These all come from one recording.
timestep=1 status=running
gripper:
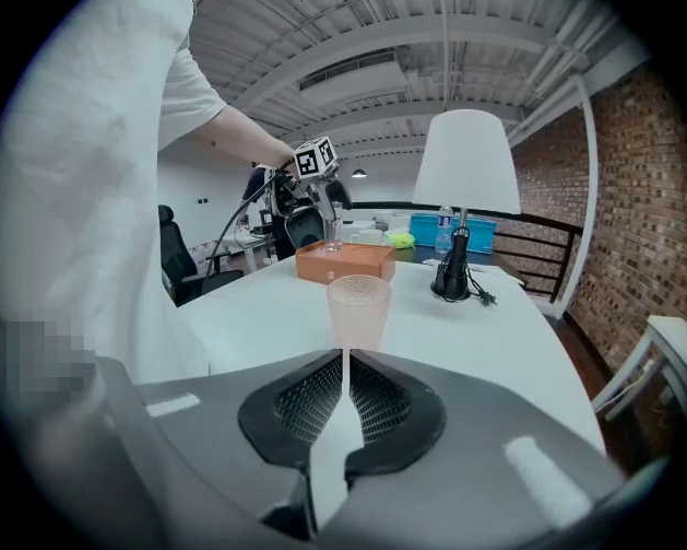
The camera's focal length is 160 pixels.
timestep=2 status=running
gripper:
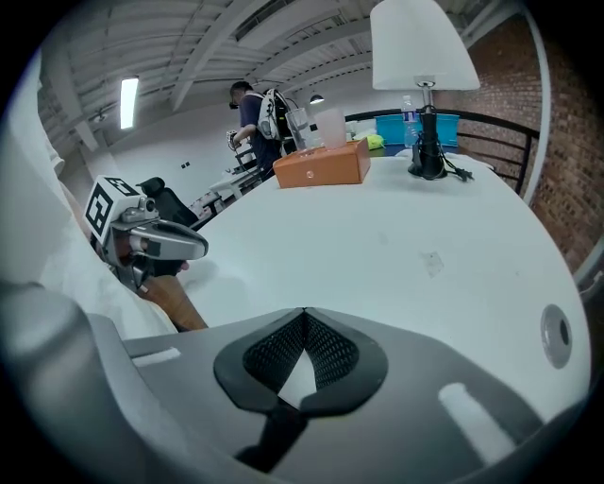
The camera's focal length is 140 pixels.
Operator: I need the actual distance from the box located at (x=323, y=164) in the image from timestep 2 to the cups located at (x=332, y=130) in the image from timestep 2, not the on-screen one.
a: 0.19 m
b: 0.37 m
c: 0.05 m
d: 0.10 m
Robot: d
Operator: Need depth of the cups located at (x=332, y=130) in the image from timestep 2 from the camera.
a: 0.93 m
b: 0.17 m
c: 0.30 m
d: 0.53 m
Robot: c
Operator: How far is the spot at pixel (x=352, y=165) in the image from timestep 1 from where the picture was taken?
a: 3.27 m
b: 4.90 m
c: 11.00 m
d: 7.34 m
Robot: b
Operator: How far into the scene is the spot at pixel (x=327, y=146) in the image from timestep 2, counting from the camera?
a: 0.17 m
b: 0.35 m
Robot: b
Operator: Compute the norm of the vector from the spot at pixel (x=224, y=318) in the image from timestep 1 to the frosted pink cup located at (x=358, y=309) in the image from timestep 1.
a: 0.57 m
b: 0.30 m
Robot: b
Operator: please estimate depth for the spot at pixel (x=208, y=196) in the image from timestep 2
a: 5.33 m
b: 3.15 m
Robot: b
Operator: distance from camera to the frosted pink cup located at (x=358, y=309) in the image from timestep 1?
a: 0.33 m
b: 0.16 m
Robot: b
